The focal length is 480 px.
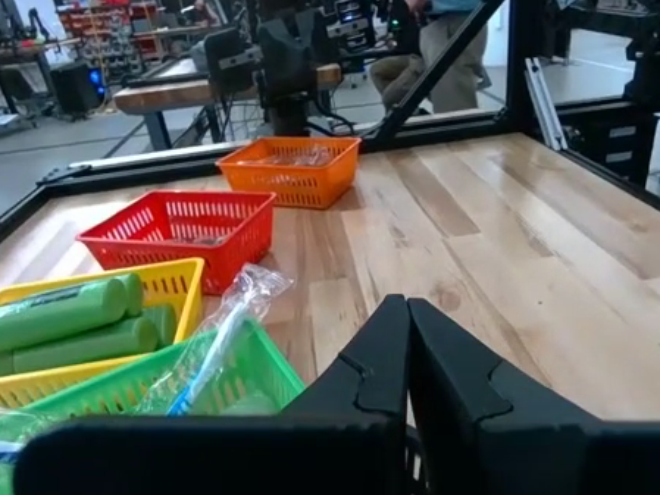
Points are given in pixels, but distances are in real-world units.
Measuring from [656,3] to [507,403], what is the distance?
3.234ft

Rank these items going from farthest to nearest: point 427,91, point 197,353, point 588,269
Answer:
point 427,91 → point 588,269 → point 197,353

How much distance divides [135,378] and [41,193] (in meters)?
0.628

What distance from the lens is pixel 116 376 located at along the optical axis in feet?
0.926

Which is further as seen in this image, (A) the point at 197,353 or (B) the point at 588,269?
(B) the point at 588,269

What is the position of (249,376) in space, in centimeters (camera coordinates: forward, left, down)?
(29.1, 4.8, 7.8)

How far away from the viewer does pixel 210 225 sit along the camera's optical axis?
556 mm

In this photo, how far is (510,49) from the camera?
0.755m

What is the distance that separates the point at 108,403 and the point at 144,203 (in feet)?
1.061

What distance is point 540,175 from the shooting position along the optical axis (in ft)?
1.969

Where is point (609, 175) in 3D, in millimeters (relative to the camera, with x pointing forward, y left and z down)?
(560, -344, -89)

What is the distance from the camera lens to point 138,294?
0.369 m

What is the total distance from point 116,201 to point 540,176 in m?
0.610

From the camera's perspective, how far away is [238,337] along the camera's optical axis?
290 mm

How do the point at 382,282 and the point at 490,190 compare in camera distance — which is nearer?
the point at 382,282

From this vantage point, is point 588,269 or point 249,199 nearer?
point 588,269

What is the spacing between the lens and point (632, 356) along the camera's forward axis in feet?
0.994

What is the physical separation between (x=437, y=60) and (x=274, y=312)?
1.713 ft

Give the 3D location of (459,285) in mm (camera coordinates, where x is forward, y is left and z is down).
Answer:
(404, -112, 33)

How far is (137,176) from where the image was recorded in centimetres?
79.9

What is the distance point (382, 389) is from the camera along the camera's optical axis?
0.211 feet

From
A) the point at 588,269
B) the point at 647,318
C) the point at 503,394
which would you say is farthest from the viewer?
the point at 588,269

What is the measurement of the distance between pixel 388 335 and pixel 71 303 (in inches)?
12.31
